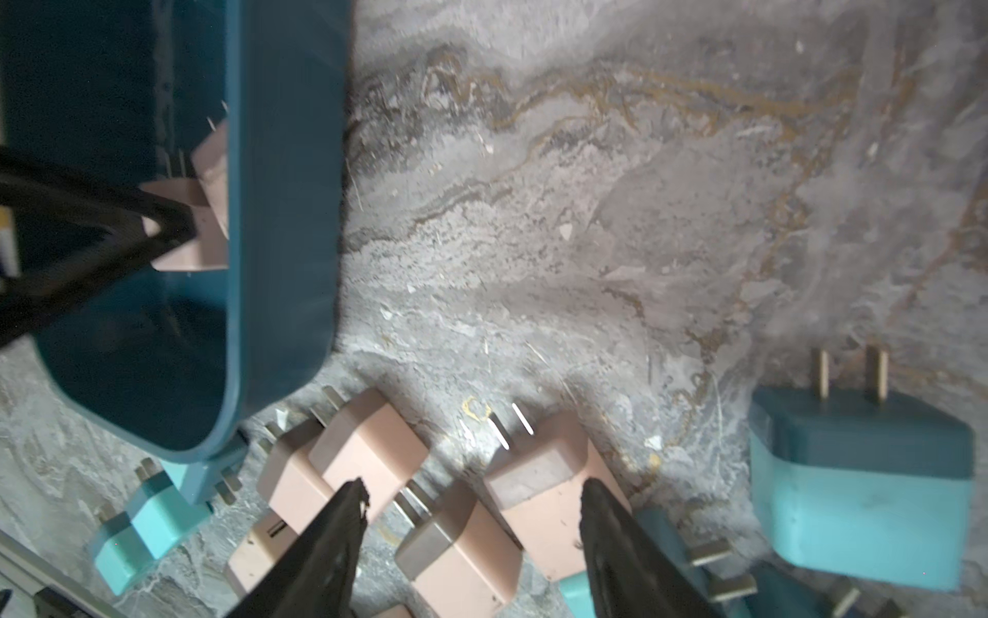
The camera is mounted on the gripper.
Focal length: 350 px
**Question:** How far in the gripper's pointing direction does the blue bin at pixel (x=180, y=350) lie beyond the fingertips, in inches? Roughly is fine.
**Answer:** 5 in

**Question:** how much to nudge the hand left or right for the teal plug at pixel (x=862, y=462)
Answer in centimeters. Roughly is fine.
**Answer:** right: 10 cm

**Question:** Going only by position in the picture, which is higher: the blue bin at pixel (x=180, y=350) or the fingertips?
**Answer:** the blue bin at pixel (x=180, y=350)

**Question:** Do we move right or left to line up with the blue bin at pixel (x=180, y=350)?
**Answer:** left

